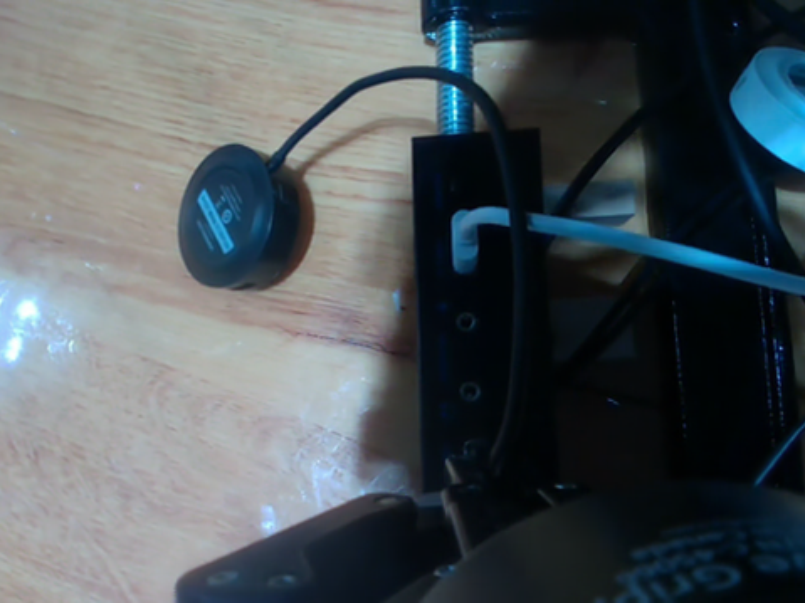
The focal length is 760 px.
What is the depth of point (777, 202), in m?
0.311
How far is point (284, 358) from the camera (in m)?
0.332
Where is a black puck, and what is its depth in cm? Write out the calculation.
Position in the image: (241, 200)
Opposite edges: (239, 145), (239, 288)
Size in pixels = 288 - 145 = 143 px
Physical size ≈ 5.8 cm
Depth = focal length · physical size / size in pixels = 760 · 5.8 / 143 = 30.8 cm
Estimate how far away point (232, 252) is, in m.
0.308
